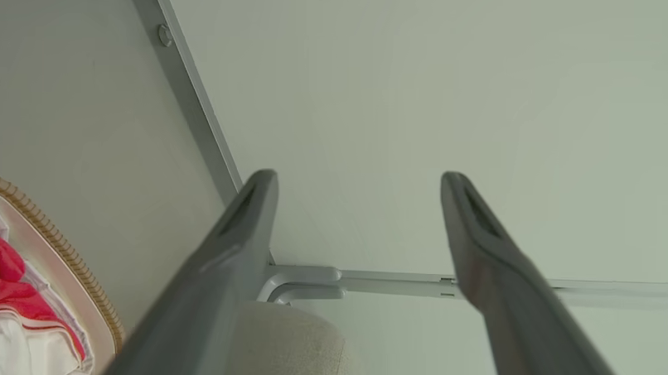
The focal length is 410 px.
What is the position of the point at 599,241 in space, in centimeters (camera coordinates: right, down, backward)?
(49.2, 10.0, -72.4)

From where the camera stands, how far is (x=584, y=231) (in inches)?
28.22

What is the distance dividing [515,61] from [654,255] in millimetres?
484

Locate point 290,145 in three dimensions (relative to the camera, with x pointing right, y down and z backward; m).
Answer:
(-0.077, -0.079, -0.732)

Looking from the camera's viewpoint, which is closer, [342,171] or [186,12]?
[186,12]

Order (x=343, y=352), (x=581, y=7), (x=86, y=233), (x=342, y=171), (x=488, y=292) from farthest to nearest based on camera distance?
(x=342, y=171)
(x=343, y=352)
(x=86, y=233)
(x=581, y=7)
(x=488, y=292)

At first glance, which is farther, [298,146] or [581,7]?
[298,146]

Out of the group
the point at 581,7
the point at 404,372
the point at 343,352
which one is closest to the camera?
the point at 581,7

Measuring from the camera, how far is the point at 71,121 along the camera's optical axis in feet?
1.756

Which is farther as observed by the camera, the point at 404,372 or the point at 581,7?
the point at 404,372

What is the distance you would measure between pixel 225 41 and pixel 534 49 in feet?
1.497

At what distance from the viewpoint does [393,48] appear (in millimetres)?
573

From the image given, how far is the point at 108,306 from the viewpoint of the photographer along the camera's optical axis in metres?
0.423

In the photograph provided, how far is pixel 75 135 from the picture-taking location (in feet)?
1.782

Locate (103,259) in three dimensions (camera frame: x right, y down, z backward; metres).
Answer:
(-0.332, 0.103, -0.592)

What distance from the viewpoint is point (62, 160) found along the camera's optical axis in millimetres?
526

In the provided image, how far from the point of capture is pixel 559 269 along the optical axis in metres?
0.796

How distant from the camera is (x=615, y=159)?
0.603 meters

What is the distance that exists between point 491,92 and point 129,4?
58.1 centimetres

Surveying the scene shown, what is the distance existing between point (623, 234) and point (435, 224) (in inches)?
13.08

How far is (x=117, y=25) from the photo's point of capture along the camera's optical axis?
60.3 cm

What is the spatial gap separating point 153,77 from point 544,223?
74.3 cm

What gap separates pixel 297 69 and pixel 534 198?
46.5 centimetres
